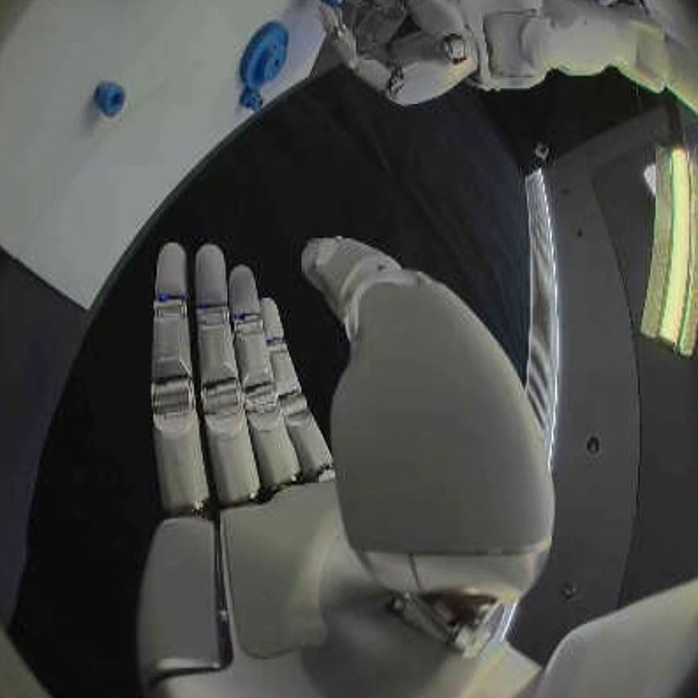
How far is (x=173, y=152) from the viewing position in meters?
0.142

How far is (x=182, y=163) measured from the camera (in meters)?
0.163

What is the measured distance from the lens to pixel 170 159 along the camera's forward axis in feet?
0.470

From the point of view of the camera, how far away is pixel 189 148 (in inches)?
6.30

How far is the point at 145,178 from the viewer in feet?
0.421

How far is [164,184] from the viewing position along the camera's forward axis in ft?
0.514

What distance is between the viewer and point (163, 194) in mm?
162

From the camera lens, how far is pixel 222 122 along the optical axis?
180mm
